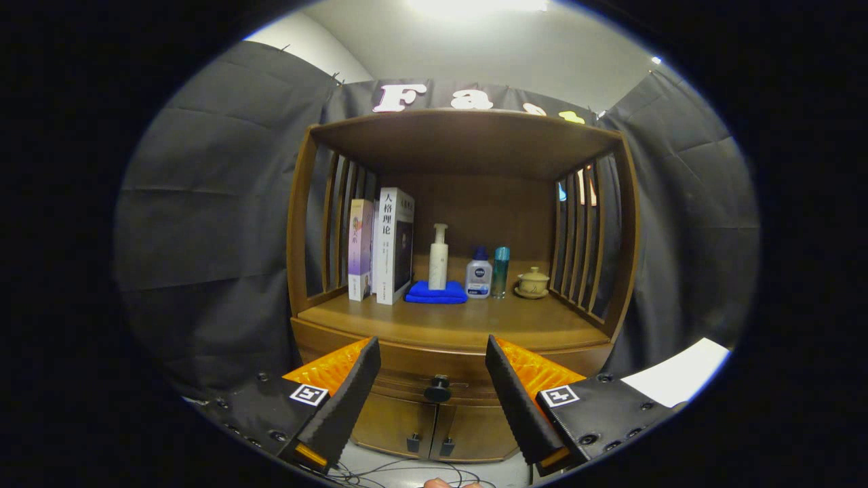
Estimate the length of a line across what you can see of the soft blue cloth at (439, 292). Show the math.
Actual span ≈ 12.2 cm
Edge pixels: (407, 292), (464, 292)
Apparent span = 464 − 407 = 57 px
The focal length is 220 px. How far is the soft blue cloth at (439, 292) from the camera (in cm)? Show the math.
Distance = focal length × actual span ÷ apparent span = 220 × 12.2 ÷ 57 = 47.1 cm
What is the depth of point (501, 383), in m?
0.100
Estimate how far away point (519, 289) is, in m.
0.531
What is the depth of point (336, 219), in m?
0.449
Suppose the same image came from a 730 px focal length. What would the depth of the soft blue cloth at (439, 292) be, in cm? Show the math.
Distance = focal length × actual span ÷ apparent span = 730 × 12.2 ÷ 57 = 156.2 cm
